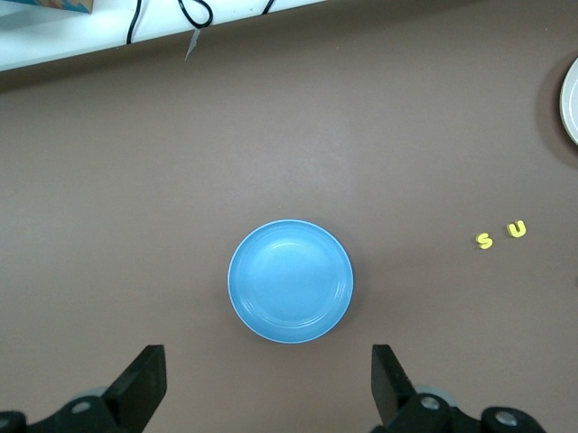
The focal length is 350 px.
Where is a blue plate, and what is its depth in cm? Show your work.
Pixel: (290, 270)
Endpoints: (228, 281), (352, 281)
Span in the image = 352 - 228 = 124 px
Real span ~ 19.6 cm
Depth = focal length * real span / span in the image = 350 * 19.6 / 124 = 55.3 cm
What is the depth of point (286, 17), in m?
0.566
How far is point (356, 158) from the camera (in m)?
0.565
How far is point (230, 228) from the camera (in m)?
0.577
